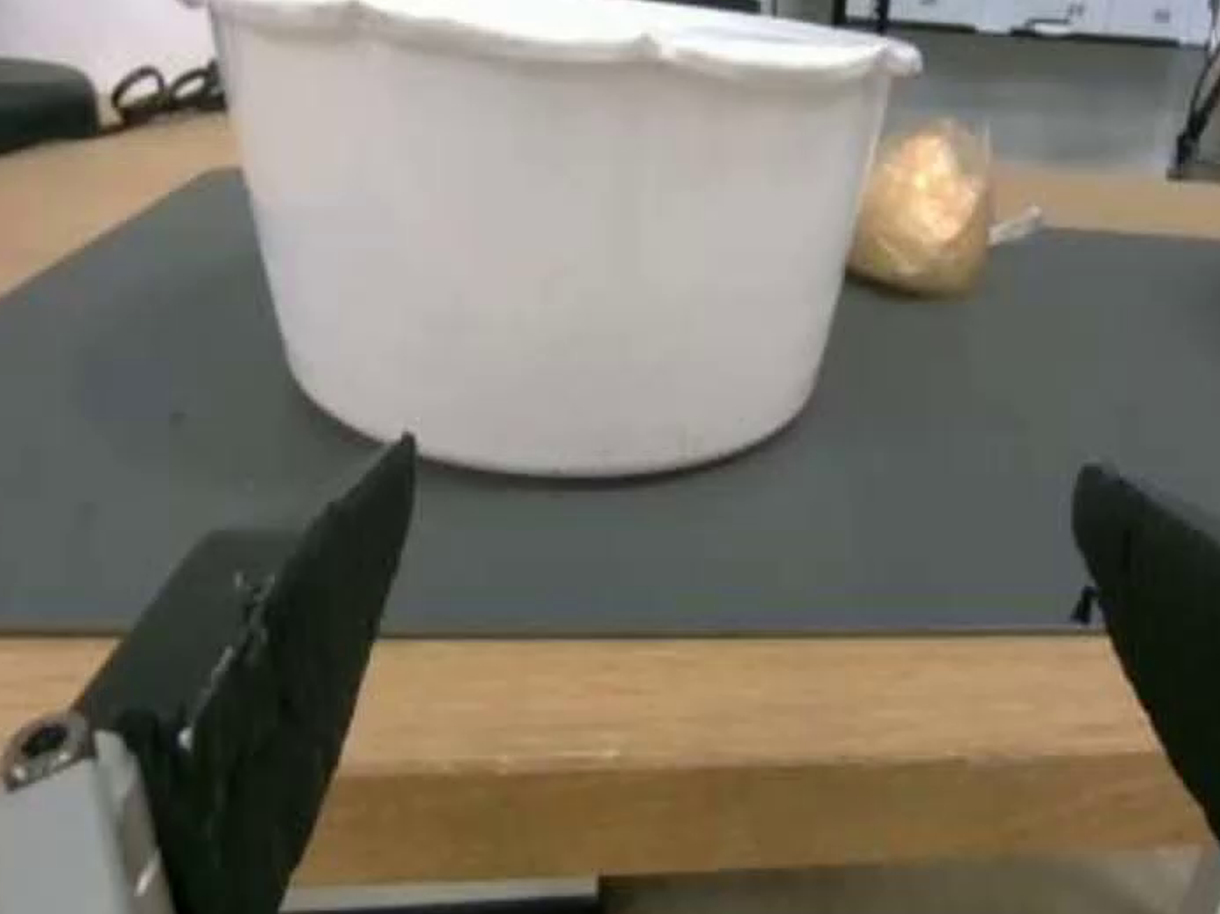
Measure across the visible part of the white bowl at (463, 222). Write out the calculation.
Actual size ≈ 18.4 cm
Endpoints: (252, 198), (843, 267)
Apparent size = √((843 - 252)² + (267 - 198)²) = 595 px
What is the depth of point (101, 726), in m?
0.077
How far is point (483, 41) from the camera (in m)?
0.196
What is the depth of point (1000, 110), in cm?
303.3
